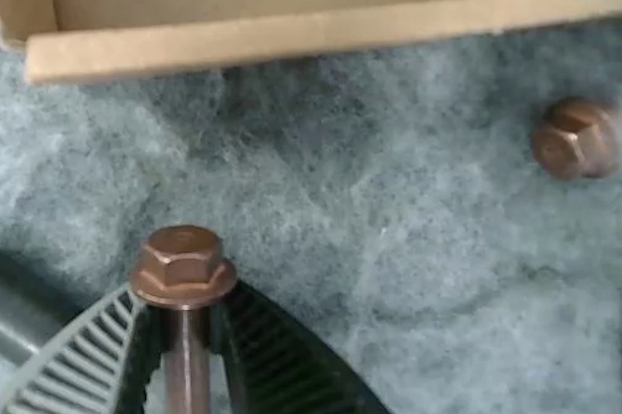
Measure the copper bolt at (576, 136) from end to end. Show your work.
True size ~ 1.7 cm
Opposite edges: (576, 99), (576, 177)
Apparent size = 177 - 99 = 78 px
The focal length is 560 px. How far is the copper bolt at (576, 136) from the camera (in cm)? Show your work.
Distance from the camera = focal length * true size / apparent size = 560 * 1.7 / 78 = 12.2 cm
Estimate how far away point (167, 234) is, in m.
0.11
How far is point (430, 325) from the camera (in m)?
0.13
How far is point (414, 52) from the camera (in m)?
0.12
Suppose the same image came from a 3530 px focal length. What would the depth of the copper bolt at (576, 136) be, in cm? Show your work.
Distance from the camera = focal length * true size / apparent size = 3530 * 1.7 / 78 = 76.9 cm
